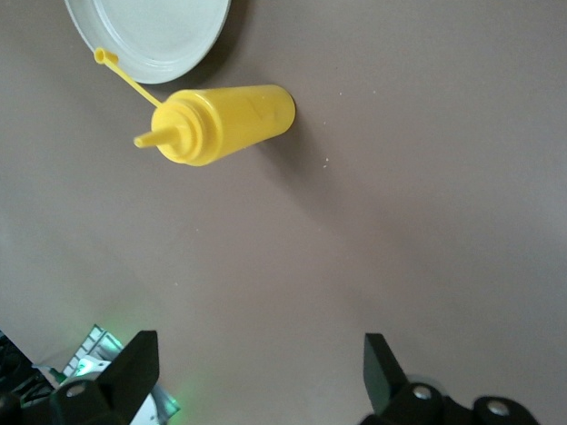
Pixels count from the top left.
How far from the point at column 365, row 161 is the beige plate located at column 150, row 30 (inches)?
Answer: Around 10 in, point to point.
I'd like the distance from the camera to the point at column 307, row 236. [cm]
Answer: Estimated at 37 cm.
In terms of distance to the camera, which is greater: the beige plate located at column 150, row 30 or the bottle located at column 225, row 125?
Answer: The more distant is the beige plate.
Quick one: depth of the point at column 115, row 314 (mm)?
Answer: 549 mm from the camera.
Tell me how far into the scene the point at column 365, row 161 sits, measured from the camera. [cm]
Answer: 32 cm or so.
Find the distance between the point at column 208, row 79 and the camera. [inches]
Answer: 14 in or so.
